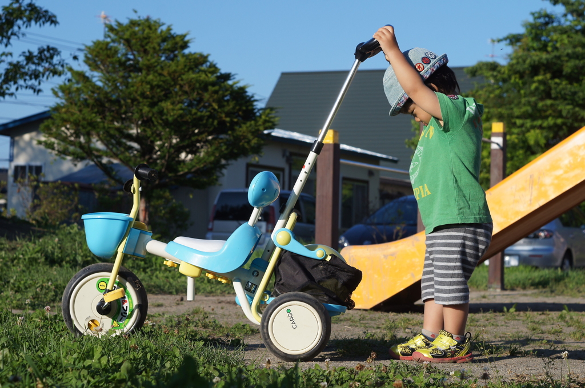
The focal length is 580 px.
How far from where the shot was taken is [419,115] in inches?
129

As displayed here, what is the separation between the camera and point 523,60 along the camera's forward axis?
17609mm

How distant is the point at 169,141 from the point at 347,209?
10.6m

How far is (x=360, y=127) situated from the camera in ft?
108

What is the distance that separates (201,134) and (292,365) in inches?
390

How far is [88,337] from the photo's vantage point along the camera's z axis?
2.74 m

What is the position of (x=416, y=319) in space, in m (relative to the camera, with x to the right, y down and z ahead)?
(1.04, 1.05, 4.89)

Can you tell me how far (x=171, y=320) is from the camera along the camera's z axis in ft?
12.6

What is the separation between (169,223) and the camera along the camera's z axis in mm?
15258

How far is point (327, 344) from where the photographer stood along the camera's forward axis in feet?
10.6

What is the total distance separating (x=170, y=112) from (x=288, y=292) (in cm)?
916

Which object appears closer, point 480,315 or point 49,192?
point 480,315

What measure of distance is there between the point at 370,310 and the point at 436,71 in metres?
2.82

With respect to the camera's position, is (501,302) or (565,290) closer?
(501,302)

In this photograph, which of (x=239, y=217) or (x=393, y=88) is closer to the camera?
(x=393, y=88)

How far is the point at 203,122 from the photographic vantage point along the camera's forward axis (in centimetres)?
1205

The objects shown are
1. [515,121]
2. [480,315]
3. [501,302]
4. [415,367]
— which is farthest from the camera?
[515,121]

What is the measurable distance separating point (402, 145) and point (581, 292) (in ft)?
79.9

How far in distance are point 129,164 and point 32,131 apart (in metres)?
8.31

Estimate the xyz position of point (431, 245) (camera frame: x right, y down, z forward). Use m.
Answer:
(0.77, 0.29, 3.23)

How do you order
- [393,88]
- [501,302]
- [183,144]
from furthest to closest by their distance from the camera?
[183,144] → [501,302] → [393,88]

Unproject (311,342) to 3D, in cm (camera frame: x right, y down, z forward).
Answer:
(9, 76, 298)

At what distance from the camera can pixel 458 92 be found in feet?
11.4
